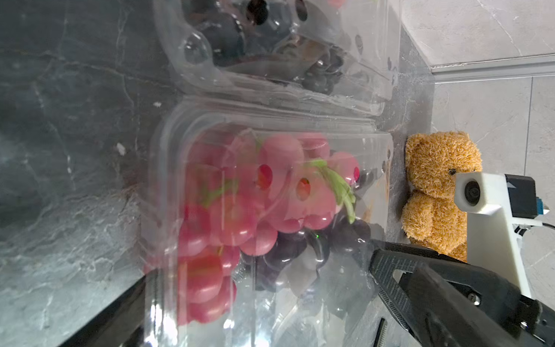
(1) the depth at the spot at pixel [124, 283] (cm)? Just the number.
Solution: 13.4
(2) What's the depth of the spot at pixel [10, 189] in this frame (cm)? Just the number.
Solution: 9.9
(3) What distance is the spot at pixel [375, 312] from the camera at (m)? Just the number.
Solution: 0.410
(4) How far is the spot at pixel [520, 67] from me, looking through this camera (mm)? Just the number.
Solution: 484
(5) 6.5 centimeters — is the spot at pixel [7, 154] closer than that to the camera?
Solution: No.
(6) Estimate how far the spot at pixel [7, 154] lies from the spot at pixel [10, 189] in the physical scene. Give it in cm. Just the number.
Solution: 1.2
